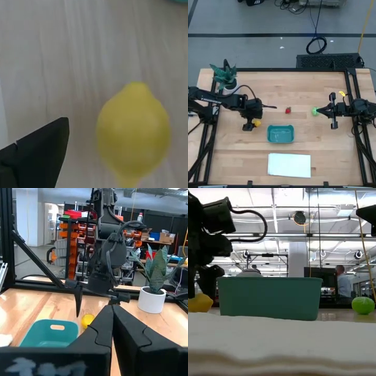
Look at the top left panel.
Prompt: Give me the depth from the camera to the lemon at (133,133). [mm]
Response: about 100 millimetres

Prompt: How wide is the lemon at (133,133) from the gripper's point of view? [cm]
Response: about 4.5 centimetres

